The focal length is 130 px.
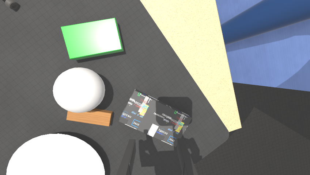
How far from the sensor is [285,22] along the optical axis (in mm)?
319

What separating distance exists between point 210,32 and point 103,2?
19.0 centimetres

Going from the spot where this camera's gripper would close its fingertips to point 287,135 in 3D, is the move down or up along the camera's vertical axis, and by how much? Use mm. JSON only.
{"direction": "down", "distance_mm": 297}

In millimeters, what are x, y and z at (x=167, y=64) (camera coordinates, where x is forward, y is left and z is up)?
(241, -22, 42)

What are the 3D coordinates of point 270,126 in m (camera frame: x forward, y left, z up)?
(0.990, -0.850, -0.288)

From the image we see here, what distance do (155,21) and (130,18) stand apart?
42mm

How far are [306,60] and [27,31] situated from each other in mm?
610

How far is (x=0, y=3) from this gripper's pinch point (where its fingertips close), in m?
0.310

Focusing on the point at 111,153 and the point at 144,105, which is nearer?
the point at 144,105

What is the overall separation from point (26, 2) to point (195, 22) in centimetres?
27.4

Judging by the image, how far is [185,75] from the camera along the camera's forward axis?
0.810 feet

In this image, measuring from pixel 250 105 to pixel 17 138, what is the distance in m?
1.168

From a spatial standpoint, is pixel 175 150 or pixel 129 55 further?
pixel 175 150

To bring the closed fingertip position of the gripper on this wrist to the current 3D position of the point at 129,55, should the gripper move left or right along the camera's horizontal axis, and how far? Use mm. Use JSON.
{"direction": "left", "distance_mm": 45}

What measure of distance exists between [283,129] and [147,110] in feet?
4.197

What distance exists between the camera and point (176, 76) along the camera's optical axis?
24.5 cm

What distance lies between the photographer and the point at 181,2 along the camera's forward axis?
0.760 ft

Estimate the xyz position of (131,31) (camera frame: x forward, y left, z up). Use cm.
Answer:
(22.8, 4.0, 9.5)

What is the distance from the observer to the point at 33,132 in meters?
0.231

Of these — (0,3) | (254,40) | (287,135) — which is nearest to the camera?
(0,3)

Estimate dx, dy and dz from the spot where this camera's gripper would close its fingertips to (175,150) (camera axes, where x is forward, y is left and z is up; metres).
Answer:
(0.114, -0.039, -0.060)

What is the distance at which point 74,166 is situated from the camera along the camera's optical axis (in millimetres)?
242

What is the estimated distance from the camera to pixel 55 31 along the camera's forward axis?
21.6cm

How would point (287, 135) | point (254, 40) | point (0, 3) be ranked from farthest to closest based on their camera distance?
1. point (287, 135)
2. point (254, 40)
3. point (0, 3)

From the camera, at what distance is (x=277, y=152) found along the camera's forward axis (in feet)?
3.359

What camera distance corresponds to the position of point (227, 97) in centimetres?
26.2

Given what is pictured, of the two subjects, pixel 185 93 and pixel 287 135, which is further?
pixel 287 135
